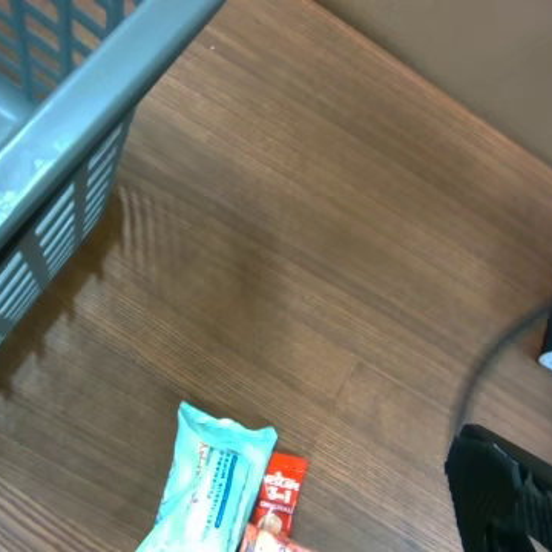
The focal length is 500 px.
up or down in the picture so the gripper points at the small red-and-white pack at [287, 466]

down

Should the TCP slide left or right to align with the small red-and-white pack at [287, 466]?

right

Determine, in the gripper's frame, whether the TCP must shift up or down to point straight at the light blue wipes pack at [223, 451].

down

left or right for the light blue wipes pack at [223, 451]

right

